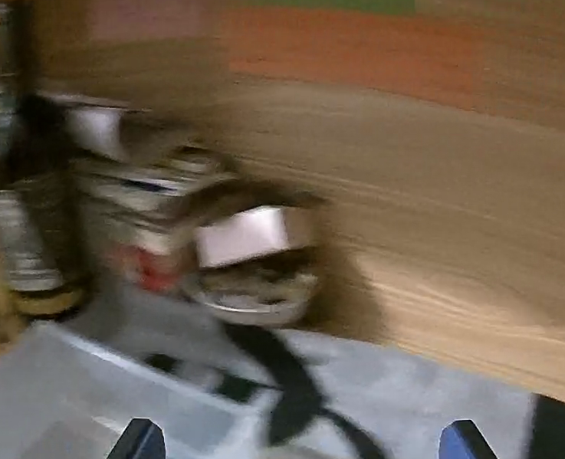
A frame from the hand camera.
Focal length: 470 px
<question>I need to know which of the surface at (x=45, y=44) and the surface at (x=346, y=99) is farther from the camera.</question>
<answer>the surface at (x=45, y=44)</answer>
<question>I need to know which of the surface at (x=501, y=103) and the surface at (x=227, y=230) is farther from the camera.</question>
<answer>the surface at (x=227, y=230)</answer>
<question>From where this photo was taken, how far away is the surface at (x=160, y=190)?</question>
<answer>35.9 centimeters</answer>
